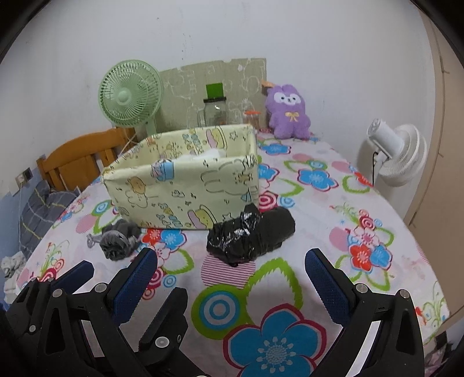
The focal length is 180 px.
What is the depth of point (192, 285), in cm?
16.3
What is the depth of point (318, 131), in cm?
62.9
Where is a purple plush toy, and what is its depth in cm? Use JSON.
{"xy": [289, 121], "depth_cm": 48.4}
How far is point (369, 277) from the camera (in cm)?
13.6
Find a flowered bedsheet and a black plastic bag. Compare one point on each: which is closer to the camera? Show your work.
Flowered bedsheet: at (258, 317), depth ≈ 13.0 cm
Black plastic bag: at (239, 240), depth ≈ 17.0 cm
Compare the depths: 13.0 < 17.0
Closer to the camera: flowered bedsheet
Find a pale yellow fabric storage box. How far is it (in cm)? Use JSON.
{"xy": [155, 190], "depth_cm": 19.0}
